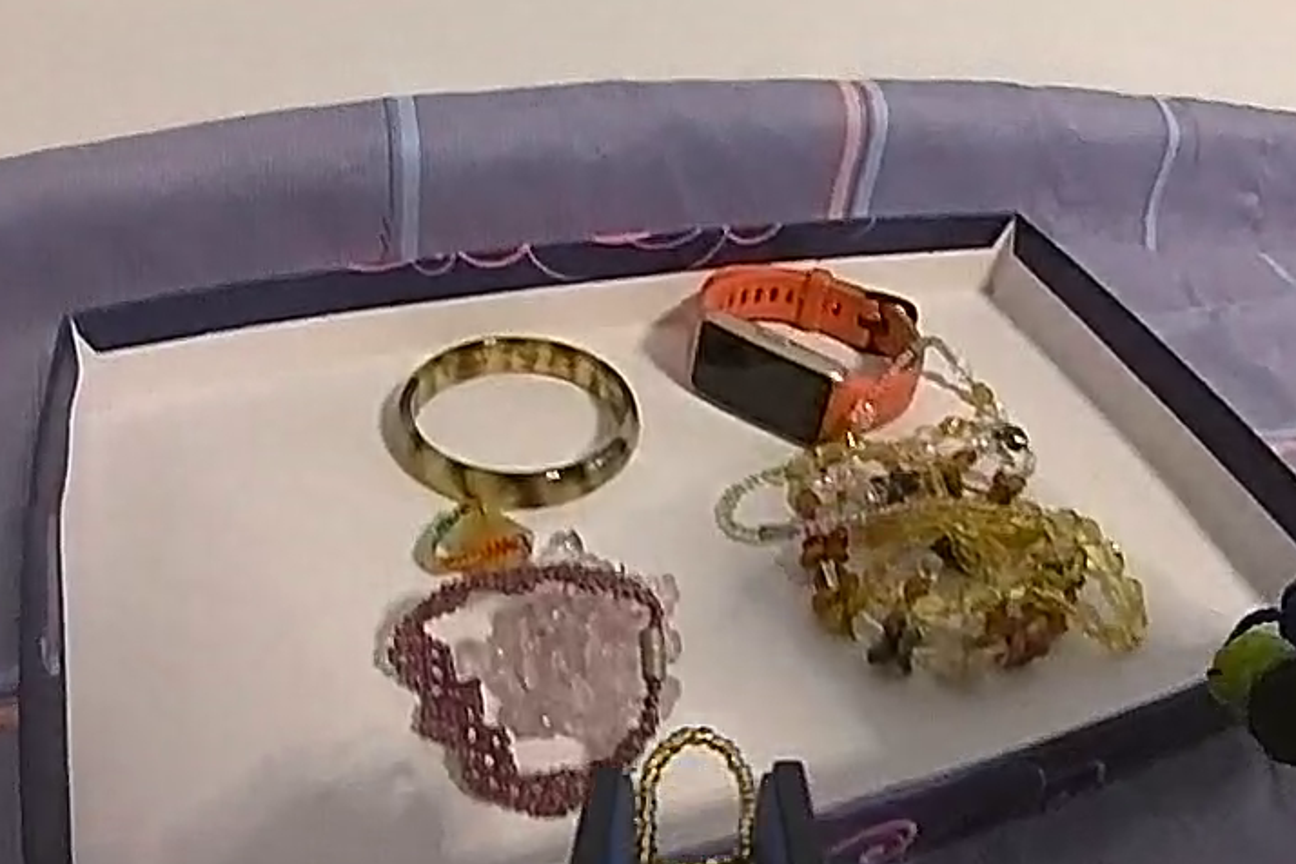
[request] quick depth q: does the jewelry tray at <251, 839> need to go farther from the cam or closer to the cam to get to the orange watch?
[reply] farther
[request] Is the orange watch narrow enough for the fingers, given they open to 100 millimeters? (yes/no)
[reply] yes
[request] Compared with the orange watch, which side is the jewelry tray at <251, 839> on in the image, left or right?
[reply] left
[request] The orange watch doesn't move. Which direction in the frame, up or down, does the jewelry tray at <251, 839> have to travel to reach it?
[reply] up
